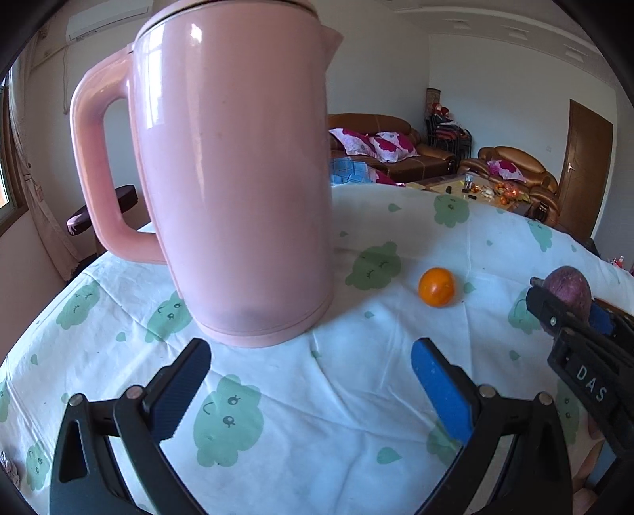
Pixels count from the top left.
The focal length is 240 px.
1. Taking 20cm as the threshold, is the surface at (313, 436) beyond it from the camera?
no
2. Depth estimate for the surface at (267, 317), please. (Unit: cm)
16.2cm
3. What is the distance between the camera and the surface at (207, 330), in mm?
176mm
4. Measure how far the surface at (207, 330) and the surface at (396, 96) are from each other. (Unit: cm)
395.7cm
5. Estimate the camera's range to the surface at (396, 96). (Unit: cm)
275.8cm
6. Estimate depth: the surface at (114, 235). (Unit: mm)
142mm
